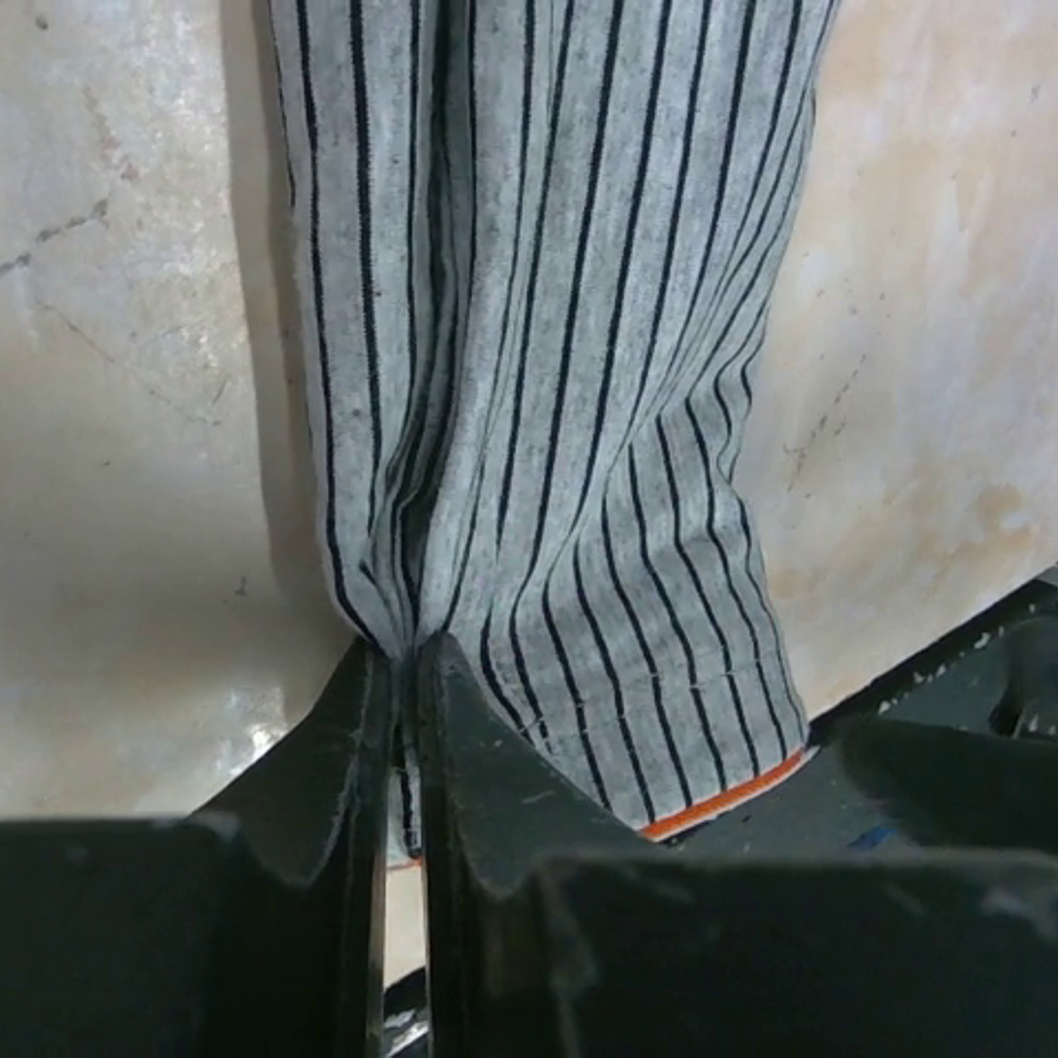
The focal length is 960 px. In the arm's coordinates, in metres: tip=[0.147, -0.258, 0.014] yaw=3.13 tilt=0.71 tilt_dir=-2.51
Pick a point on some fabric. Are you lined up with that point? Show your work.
Fabric: at (552, 144)
Going straight down, the gripper lands at: (382, 637)
Gap right in the image ~ 0.018 m
Gap up in the image ~ 0.074 m
Image right, in the arm's axes = (cos(yaw), sin(yaw)) = (cos(3.13), sin(3.13)) = (-1.000, 0.012)
Image up, in the arm's axes = (-sin(yaw), cos(yaw)) = (-0.012, -1.000)
Move = gap right * image right + gap up * image up = 0.018 * (-1.000, 0.012) + 0.074 * (-0.012, -1.000) = (-0.019, -0.074) m
Target = tip + move = (0.147, -0.258) + (-0.019, -0.074) = (0.128, -0.332) m
Distance to move = sqrt((-0.019)**2 + (-0.074)**2) = 0.076 m
Lined up (within 0.02 m)? 0.076 >= 0.02, so no
